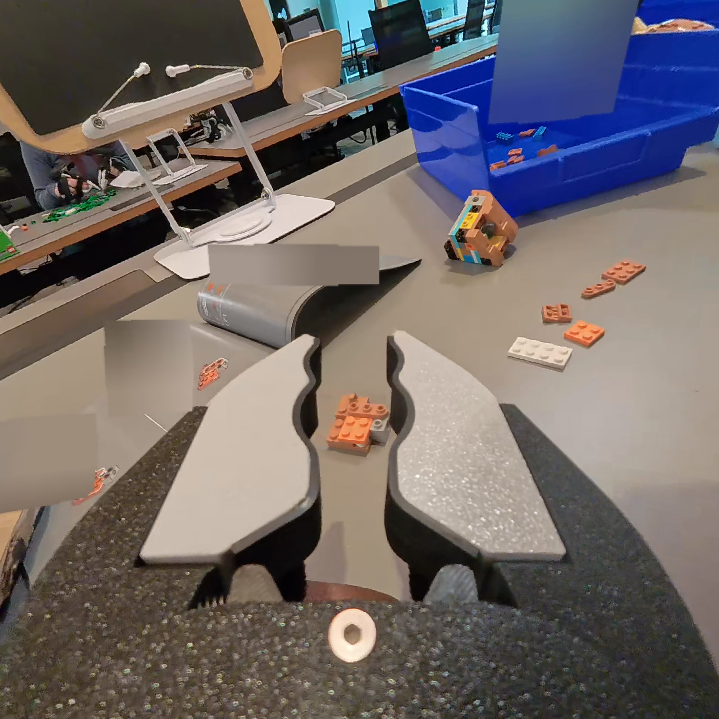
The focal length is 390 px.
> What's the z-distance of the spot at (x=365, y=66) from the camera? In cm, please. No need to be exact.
Around 499 cm.
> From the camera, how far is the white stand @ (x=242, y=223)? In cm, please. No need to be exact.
Around 55 cm.
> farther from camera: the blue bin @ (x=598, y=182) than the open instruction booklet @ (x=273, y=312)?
Yep.
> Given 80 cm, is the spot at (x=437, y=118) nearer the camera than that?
Yep.
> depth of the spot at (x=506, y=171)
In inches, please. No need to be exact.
Around 14 in.
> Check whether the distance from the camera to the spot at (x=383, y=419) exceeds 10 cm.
Yep.
